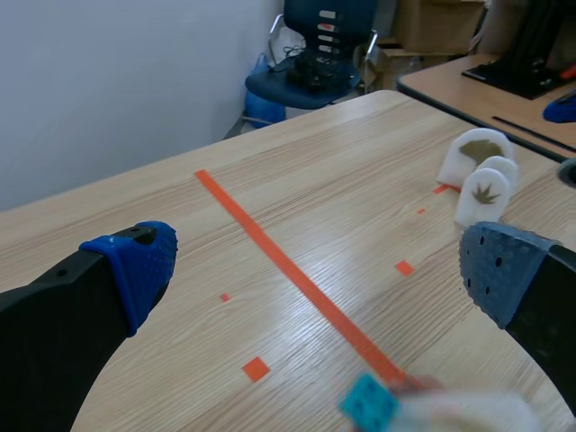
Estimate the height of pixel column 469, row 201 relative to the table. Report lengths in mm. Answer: roughly 40 mm
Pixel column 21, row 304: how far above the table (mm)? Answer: roughly 279 mm
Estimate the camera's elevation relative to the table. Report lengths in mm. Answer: roughly 332 mm
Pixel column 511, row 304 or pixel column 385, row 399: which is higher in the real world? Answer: pixel column 511, row 304
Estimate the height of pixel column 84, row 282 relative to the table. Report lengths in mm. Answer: roughly 269 mm
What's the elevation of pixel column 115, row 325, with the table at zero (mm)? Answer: roughly 251 mm
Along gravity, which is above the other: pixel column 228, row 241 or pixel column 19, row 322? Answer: pixel column 19, row 322
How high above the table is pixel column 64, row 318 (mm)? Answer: roughly 268 mm
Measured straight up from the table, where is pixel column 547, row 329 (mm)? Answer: roughly 263 mm
